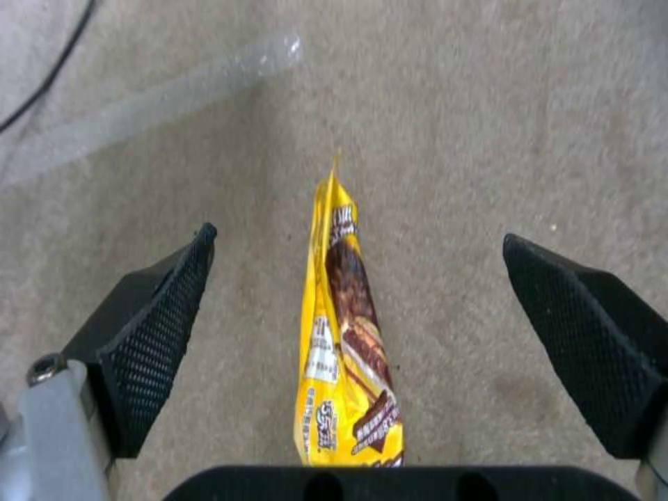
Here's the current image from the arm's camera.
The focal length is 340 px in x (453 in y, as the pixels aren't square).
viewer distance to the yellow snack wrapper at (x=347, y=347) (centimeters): 23.0
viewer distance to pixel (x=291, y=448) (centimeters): 23.9
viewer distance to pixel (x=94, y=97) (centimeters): 37.5
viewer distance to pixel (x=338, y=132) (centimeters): 30.2
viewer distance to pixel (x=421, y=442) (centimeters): 22.6
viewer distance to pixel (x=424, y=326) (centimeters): 24.8
